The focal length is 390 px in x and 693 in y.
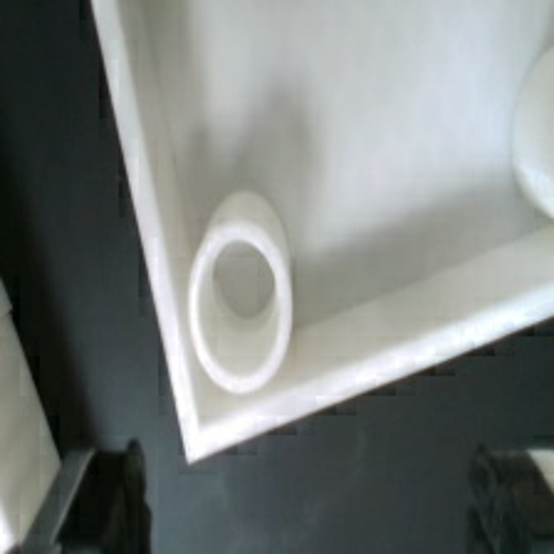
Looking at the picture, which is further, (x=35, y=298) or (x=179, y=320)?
(x=35, y=298)

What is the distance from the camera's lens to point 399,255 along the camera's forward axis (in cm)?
14.6

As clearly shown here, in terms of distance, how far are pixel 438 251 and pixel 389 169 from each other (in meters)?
0.026

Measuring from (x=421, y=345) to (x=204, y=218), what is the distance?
7.9 cm

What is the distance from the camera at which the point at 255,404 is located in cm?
12.3

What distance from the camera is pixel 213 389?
0.125 meters

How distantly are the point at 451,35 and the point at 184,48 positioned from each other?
0.091 m

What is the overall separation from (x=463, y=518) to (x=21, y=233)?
7.37 inches

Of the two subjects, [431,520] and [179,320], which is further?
[431,520]

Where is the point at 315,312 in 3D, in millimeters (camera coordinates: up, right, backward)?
(-9, 13, -149)

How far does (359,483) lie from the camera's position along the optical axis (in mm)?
163

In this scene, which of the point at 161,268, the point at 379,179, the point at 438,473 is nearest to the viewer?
the point at 161,268

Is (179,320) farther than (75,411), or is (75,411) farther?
(75,411)

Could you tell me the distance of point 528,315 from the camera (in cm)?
12.1

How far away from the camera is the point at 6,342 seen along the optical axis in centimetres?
14.5

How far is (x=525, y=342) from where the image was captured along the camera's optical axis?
0.153 m

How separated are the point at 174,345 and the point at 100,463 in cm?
4.3

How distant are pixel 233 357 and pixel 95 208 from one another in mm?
63

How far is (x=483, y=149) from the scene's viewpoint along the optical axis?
0.458 ft

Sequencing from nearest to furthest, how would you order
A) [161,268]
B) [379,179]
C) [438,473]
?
1. [161,268]
2. [379,179]
3. [438,473]

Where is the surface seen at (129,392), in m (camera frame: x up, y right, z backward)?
(-0.027, -0.060, -0.156)

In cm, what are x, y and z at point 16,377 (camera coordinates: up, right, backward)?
(-2.2, -9.9, -14.7)

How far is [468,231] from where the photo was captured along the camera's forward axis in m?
0.144
